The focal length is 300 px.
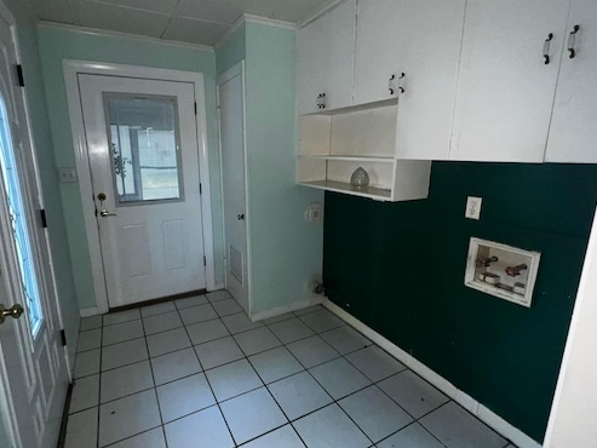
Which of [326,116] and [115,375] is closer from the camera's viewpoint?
[115,375]

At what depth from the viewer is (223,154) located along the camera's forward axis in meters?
2.82

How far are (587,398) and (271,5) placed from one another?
238 cm

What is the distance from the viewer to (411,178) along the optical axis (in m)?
1.81

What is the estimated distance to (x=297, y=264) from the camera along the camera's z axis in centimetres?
278

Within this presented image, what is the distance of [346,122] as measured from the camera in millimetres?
2375

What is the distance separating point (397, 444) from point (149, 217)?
2484 mm

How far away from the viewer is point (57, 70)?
2.14m

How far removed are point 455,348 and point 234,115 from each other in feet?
7.47

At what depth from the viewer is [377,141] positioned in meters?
2.15

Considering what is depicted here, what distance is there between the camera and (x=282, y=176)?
8.31 feet

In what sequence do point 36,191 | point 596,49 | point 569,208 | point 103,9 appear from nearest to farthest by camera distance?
point 596,49
point 569,208
point 36,191
point 103,9

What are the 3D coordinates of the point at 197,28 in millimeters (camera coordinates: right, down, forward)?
(-798, -1530, 2268)

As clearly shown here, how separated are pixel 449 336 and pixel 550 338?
20.1 inches

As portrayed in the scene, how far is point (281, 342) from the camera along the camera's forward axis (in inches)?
93.4

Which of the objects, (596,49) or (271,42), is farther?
(271,42)

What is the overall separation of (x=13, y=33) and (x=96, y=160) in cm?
109

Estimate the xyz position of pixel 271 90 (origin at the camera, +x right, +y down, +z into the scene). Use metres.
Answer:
(-0.22, -1.05, 2.33)

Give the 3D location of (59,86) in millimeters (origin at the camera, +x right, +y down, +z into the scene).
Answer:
(-1863, -1069, 2167)

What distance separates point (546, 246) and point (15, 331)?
2203mm

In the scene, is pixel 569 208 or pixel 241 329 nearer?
pixel 569 208

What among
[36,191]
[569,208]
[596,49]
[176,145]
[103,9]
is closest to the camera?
[596,49]

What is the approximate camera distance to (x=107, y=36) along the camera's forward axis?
226cm
